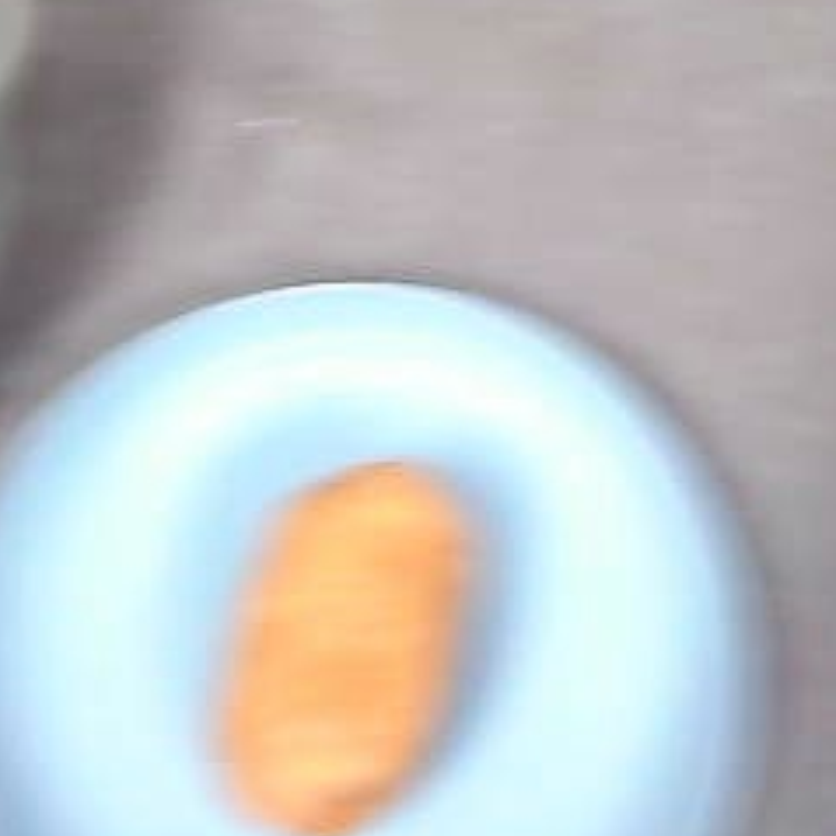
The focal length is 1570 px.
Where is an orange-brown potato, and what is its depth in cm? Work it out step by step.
Pixel: (348, 624)
Endpoints: (239, 632), (453, 667)
Span in pixels = √((453 − 239)² + (667 − 632)²) = 217 px
Physical span ≈ 5.0 cm
Distance from the camera = focal length × physical span / span in pixels = 1570 × 5.0 / 217 = 36.2 cm
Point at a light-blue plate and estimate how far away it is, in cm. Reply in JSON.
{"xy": [575, 816], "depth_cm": 39.1}
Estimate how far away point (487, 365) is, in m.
0.439
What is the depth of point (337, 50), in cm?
51.0
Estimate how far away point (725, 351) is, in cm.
45.4
